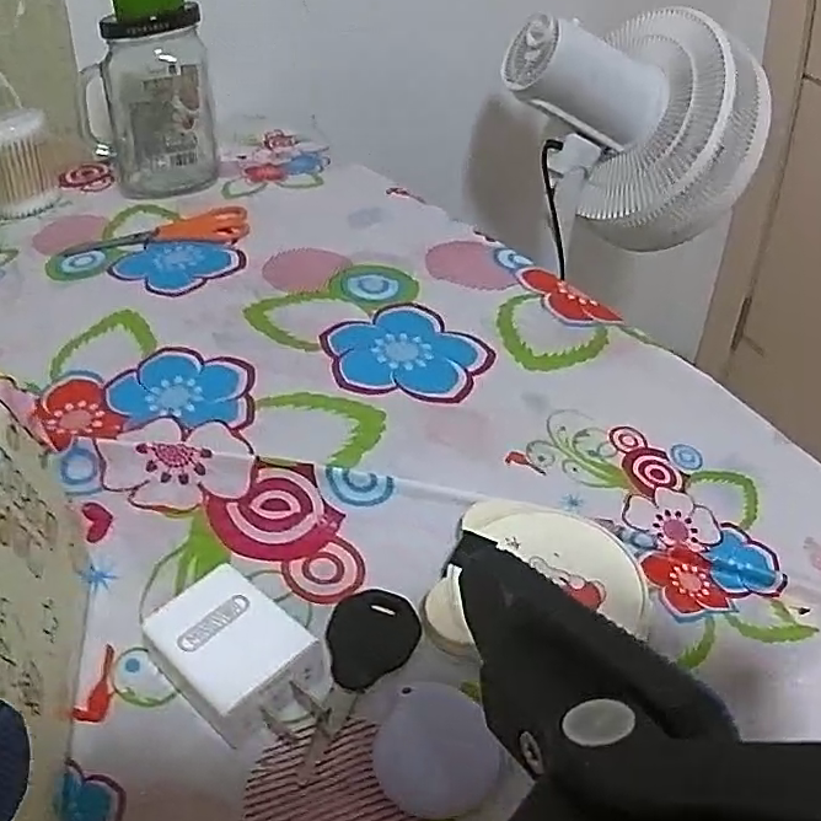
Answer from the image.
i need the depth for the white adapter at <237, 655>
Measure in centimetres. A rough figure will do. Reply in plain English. It's 22 centimeters away.
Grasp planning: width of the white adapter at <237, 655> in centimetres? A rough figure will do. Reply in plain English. The white adapter at <237, 655>: about 4 centimeters.
